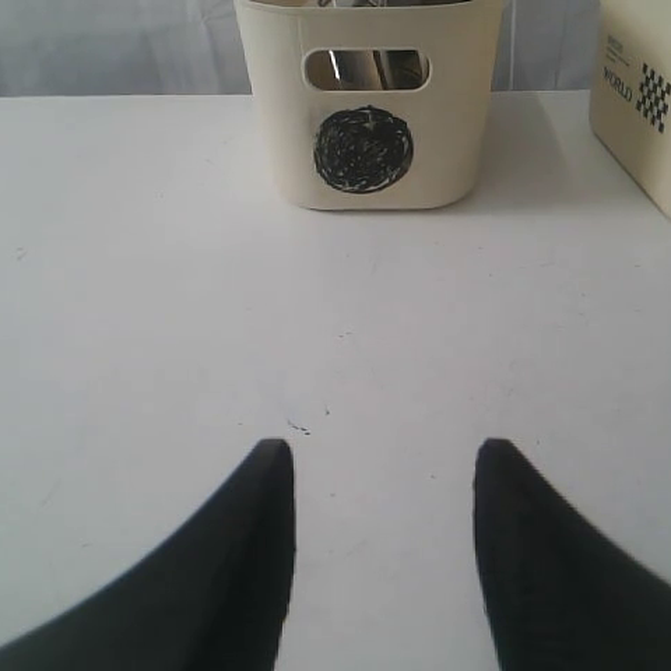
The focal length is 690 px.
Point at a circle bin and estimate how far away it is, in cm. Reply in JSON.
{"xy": [375, 147], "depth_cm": 45.9}
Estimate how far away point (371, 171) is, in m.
0.470
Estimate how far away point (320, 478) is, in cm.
30.7
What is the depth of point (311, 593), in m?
0.264
